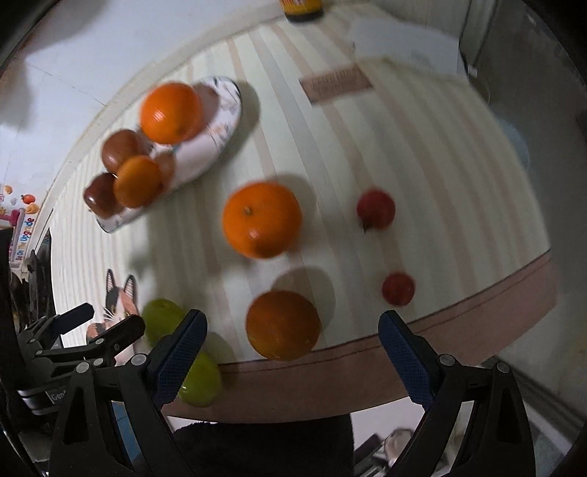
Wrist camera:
To crop away whatever lies beyond the tangerine seen at (172, 111), on the side opposite the brown card seen at (321, 88), which edge of the image would you trim, left or right?
Left
Numbering the items starting from the image's right edge, which gets number 1, the tangerine seen at (172, 111) or the orange seen at (284, 325)?
The orange
